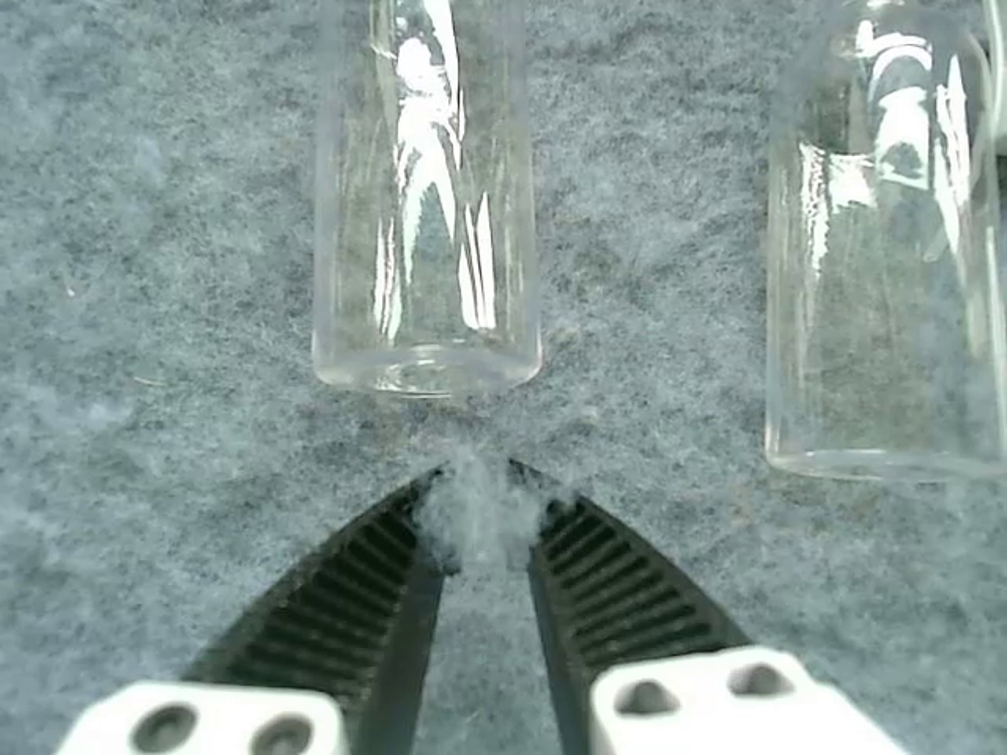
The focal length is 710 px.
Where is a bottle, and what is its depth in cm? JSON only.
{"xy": [425, 187], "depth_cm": 13.1}
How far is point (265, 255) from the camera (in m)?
0.154
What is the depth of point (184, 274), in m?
0.152
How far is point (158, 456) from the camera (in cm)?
14.3
